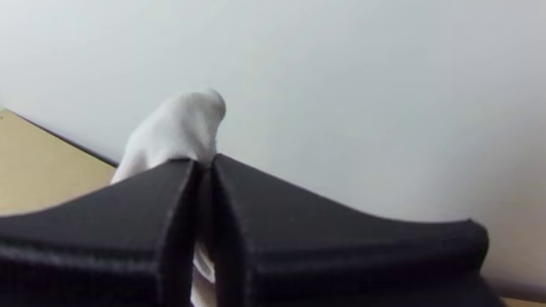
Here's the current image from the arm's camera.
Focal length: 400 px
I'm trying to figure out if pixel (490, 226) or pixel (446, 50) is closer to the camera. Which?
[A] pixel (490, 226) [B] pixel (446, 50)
B
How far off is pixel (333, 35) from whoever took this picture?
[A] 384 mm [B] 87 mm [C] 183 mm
A
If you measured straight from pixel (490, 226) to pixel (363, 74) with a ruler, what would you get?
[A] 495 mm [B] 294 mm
B
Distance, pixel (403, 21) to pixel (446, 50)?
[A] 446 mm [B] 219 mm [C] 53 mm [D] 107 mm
C
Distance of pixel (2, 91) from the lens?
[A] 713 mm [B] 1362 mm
A
